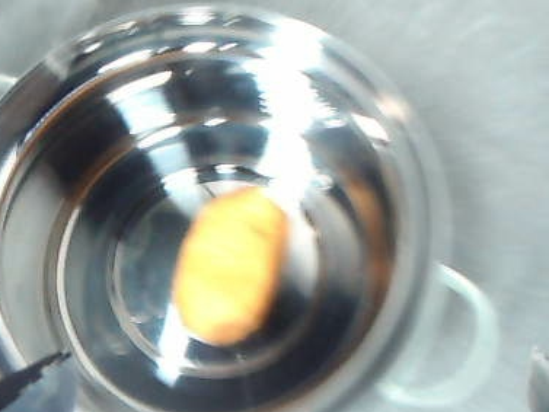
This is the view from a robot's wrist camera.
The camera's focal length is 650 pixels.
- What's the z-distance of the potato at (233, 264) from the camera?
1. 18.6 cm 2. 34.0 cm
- 2.
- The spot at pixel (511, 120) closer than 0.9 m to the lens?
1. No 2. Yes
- 2.
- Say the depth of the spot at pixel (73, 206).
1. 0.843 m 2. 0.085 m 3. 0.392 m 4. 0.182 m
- 3.
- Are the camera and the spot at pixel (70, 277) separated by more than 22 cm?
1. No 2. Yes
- 2.
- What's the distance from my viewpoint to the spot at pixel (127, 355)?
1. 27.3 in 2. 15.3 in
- 2.
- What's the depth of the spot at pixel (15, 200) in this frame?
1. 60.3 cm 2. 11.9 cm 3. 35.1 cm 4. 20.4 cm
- 3.
